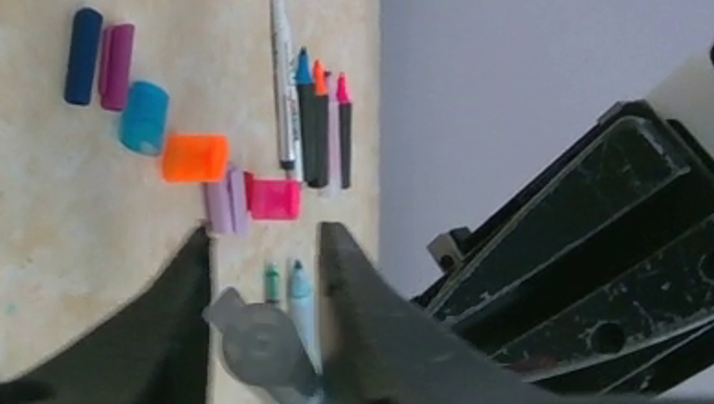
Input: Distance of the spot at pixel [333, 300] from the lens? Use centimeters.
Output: 10.8 centimeters
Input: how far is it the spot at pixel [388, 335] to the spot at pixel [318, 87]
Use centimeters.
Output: 52.6 centimeters
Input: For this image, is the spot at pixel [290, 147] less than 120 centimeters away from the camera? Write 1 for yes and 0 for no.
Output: 1
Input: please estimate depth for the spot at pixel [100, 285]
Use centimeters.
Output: 36.0 centimeters
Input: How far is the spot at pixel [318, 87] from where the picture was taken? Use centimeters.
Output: 60.9 centimeters
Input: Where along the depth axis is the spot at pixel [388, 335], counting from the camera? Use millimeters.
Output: 94 millimeters
